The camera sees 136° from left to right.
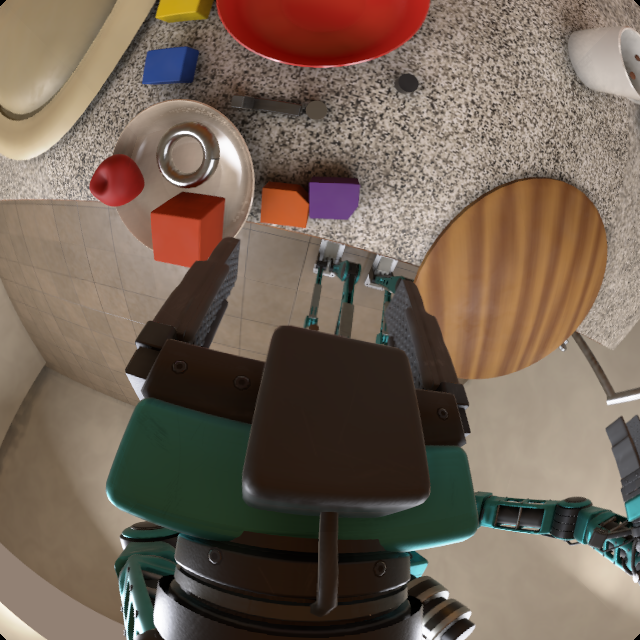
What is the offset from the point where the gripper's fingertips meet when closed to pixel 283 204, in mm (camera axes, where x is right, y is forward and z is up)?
(-36, 102, 94)

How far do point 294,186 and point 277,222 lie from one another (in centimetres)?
4.3

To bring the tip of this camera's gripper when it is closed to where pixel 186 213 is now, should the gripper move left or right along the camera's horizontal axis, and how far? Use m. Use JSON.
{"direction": "left", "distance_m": 0.109}

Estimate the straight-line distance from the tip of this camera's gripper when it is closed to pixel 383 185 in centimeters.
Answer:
17.9

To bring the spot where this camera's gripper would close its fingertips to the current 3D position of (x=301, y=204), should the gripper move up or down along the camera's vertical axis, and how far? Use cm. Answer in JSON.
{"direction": "up", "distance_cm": 9.3}

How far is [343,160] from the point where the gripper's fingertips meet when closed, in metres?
0.17

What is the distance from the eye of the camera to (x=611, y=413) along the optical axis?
69.4 centimetres

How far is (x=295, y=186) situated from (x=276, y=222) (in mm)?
44

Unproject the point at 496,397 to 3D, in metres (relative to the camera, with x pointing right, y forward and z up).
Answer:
(1.267, 1.598, -0.556)

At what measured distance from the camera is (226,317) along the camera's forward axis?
1.64m

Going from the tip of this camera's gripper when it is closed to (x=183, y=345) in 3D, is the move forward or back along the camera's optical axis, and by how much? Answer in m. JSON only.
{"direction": "back", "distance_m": 0.086}

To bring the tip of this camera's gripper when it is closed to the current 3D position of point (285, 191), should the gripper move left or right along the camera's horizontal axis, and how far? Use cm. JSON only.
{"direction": "left", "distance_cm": 3.4}

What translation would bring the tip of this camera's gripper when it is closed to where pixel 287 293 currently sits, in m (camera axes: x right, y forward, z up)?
(-0.180, 1.338, 0.123)

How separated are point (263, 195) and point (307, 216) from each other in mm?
51

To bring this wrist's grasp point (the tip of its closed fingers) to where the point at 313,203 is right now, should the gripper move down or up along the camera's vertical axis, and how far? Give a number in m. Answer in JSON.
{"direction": "up", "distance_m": 0.093}

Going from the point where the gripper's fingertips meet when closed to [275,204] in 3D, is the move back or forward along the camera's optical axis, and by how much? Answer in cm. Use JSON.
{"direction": "forward", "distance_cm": 10.2}

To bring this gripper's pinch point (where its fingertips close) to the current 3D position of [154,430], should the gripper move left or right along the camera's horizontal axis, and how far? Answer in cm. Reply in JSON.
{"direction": "left", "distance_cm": 3.7}

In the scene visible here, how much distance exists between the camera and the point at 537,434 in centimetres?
114.2

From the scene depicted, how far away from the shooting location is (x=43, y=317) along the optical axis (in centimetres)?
179.5

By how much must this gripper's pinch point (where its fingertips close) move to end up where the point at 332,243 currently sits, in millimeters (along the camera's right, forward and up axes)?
(61, 1092, 339)
